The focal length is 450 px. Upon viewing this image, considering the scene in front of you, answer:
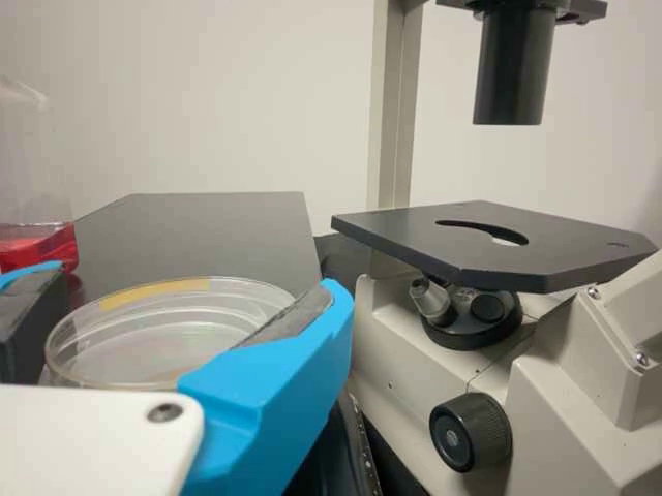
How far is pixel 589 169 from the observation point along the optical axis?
0.93 m

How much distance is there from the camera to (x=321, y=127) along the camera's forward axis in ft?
3.32

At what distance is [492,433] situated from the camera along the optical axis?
26.9 centimetres

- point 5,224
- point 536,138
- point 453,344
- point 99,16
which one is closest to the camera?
point 5,224

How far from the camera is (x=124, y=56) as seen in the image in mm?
920

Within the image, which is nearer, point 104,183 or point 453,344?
point 453,344

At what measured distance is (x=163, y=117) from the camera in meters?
0.96

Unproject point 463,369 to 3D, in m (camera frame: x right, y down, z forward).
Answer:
(0.091, 0.084, 0.310)

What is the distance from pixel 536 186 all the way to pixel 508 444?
88.0 centimetres

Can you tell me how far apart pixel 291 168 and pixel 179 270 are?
762 millimetres

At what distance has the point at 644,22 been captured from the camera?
2.673 ft

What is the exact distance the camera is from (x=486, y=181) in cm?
106.0

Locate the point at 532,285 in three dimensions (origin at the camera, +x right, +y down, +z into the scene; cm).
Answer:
(10.9, 2.1, 24.7)

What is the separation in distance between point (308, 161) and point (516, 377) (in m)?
0.83

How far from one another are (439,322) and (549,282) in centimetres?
10.2

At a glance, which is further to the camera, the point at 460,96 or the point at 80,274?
the point at 460,96

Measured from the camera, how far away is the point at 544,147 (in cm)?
100.0
